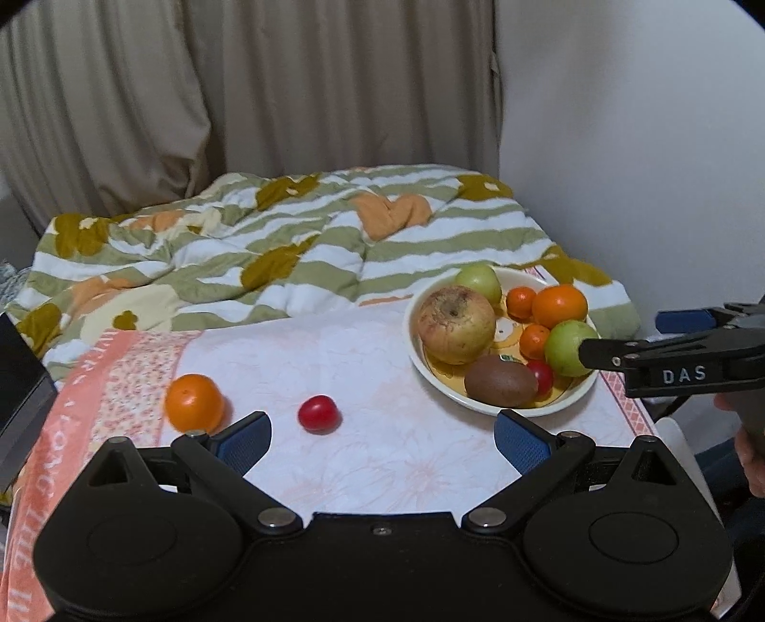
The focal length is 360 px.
**Does moving the kiwi a short way to the right in the image take it farther from the red cherry tomato at pixel (317, 414)?**
yes

**Held up as a printed transparency and seen from its reverse side, which side of the red cherry tomato at pixel (317, 414) would the kiwi be on, right or left?**
left

